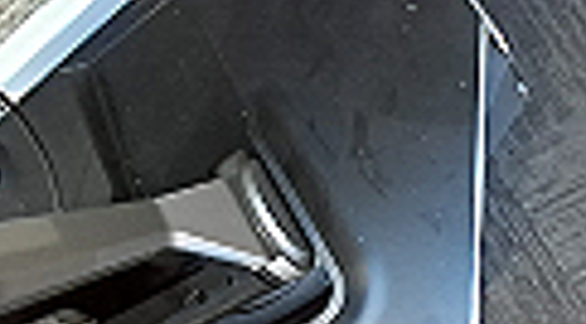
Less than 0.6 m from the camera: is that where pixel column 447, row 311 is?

Yep

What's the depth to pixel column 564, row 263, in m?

Approximately 0.622 m

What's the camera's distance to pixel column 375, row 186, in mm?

Approximately 396 mm

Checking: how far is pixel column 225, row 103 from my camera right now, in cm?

Approximately 49.4 cm

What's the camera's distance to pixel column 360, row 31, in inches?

Approximately 16.5 in

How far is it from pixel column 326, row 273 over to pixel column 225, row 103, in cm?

Approximately 22.3 cm

